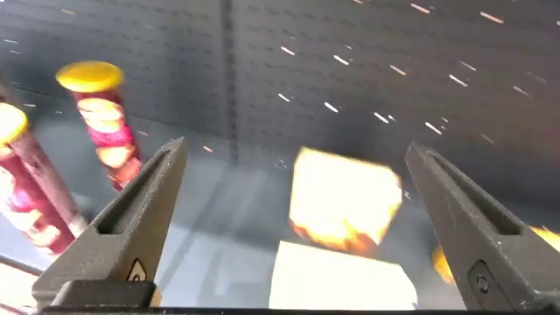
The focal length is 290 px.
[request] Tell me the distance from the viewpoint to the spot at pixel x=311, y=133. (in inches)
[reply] It's roughly 21.7 in from the lens.
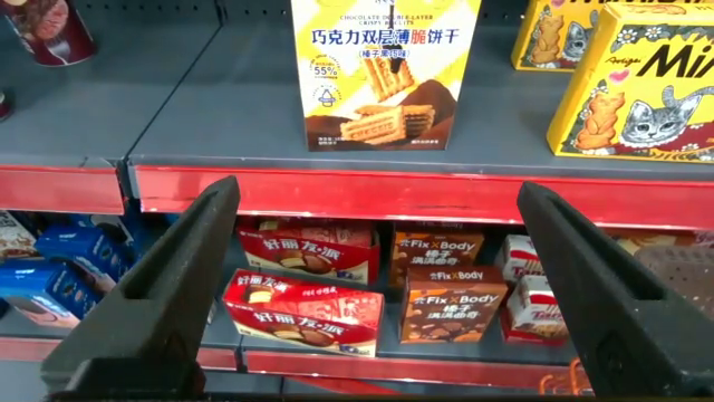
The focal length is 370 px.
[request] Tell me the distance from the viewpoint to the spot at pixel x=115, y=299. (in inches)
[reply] It's roughly 2.9 in from the lens.
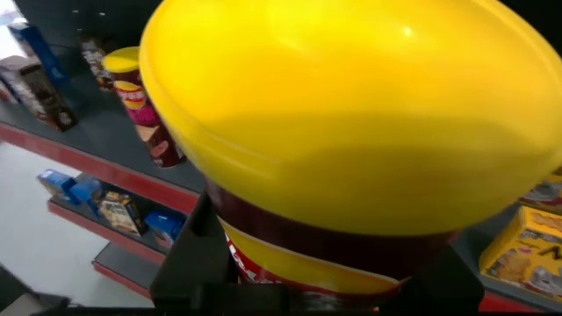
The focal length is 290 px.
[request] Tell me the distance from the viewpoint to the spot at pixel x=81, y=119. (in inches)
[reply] It's roughly 27.1 in from the lens.
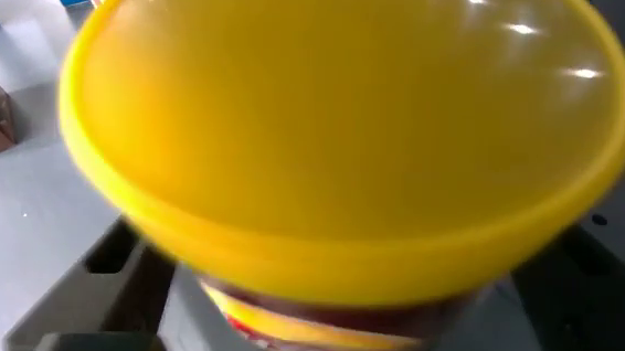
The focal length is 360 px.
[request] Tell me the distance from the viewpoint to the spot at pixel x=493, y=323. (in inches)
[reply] It's roughly 9.5 in from the lens.
